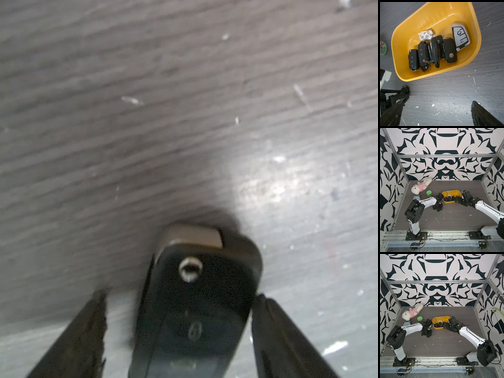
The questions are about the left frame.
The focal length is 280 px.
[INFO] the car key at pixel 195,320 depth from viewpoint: 85 millimetres
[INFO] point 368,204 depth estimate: 97 millimetres
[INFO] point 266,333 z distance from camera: 92 millimetres
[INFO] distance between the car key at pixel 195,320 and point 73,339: 34 millimetres
